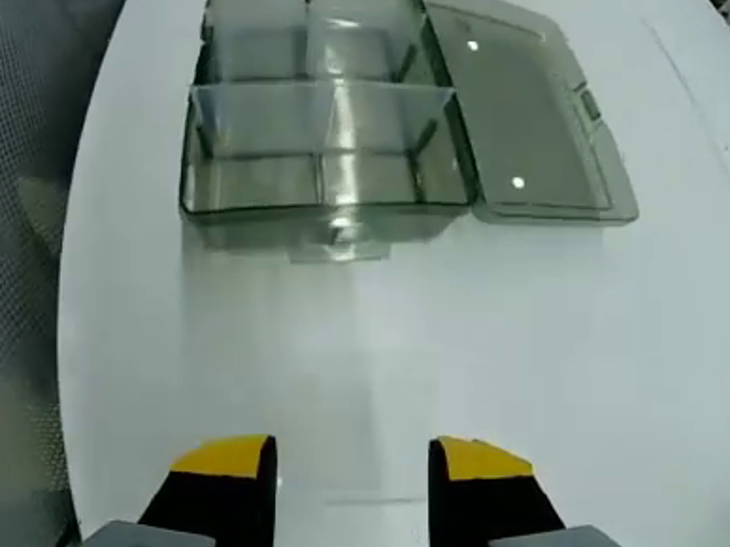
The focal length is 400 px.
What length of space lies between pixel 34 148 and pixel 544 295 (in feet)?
1.015

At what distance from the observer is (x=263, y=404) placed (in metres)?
0.162

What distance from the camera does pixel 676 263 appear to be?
0.232 meters

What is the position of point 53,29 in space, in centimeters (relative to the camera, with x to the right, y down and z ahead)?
(-21.5, -16.8, 17.3)

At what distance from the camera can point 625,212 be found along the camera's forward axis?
190mm

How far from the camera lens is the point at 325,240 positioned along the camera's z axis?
0.178 metres

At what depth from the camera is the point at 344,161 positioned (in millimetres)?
199

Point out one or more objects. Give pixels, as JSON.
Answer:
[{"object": "box", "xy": [323, 114]}]

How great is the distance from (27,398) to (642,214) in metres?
0.393

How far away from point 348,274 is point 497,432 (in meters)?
0.107

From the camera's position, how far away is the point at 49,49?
174mm

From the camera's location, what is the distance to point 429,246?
19.6 centimetres

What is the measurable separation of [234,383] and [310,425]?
0.037m

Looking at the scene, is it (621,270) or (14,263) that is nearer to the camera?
(14,263)

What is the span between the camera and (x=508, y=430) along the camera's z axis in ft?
0.586

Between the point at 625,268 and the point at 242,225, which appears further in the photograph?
the point at 625,268

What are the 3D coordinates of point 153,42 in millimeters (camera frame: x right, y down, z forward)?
(-136, -150, 200)

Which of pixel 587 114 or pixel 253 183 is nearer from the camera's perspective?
pixel 253 183
